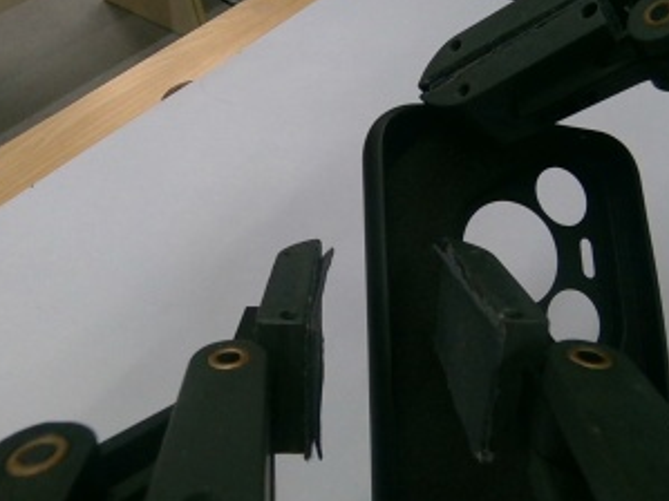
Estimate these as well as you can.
The spot at (280, 396) lies at roughly 7.8cm from the camera.
The photo places the spot at (524, 244) at a depth of 27.8cm.
Between the spot at (535, 394) and the spot at (457, 14), the one that comes first in depth is the spot at (535, 394).
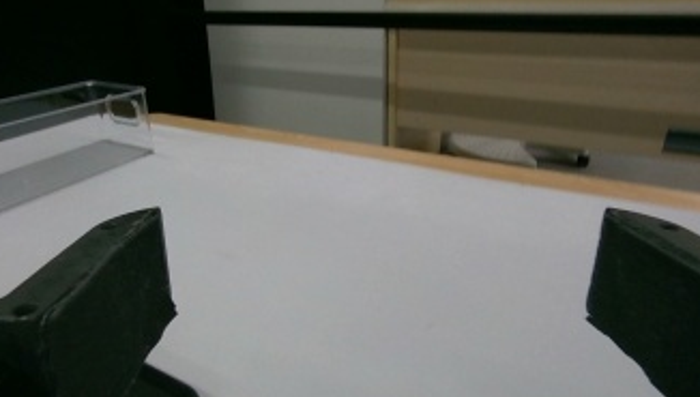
The spot at (284, 110) lies at roughly 179.6cm from the camera.
The photo places the spot at (374, 56) at a depth of 154.7cm.
Between the spot at (503, 69) and the spot at (598, 365), the one that comes first in depth is the spot at (598, 365).
